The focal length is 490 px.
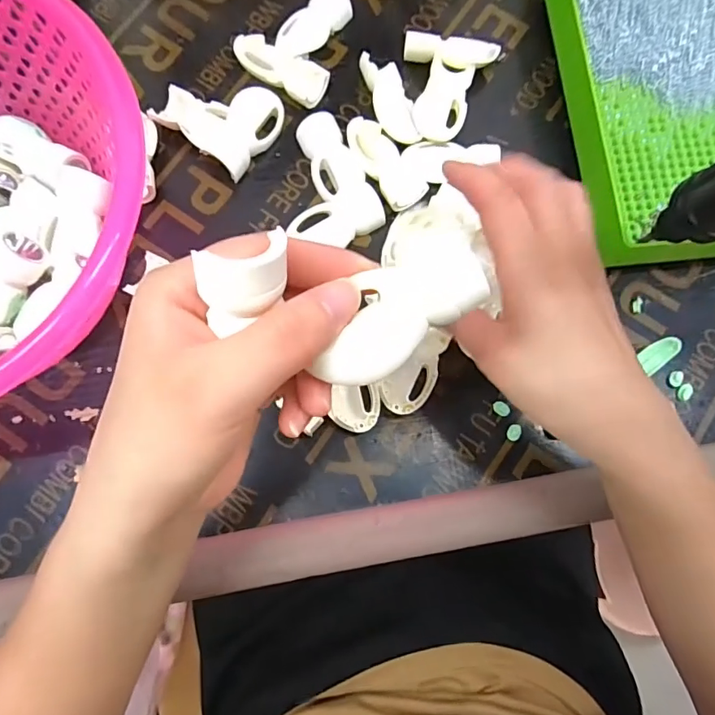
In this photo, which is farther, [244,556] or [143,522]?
[244,556]

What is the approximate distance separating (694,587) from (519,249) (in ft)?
0.656

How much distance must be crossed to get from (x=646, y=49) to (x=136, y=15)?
1.200 feet

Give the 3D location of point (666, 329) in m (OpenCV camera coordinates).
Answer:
(0.204, -0.016, 0.330)

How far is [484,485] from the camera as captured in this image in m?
0.297

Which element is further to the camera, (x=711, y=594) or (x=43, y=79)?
(x=43, y=79)

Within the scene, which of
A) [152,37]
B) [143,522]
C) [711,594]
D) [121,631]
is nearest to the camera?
[143,522]

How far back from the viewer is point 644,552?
0.256m

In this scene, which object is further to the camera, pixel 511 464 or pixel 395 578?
pixel 395 578

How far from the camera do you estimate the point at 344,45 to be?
14.96 inches

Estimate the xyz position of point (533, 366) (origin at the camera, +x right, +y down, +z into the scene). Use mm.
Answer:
(78, 5, 218)

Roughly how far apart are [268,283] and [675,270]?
312mm

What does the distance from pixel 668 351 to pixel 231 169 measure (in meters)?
0.308

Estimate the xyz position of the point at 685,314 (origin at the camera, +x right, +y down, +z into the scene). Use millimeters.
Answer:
(219, -26, 335)

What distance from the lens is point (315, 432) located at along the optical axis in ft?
0.995

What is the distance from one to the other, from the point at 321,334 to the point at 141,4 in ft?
1.223

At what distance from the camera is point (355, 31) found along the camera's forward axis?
0.383m

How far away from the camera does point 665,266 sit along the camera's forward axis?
0.343 m

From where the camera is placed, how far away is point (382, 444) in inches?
11.96

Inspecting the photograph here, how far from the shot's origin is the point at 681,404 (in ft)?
1.043

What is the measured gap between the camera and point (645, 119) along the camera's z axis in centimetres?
35.7

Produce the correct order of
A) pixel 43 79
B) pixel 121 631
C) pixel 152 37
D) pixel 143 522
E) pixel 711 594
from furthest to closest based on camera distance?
1. pixel 152 37
2. pixel 43 79
3. pixel 711 594
4. pixel 121 631
5. pixel 143 522

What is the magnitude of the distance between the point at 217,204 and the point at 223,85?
0.308 ft
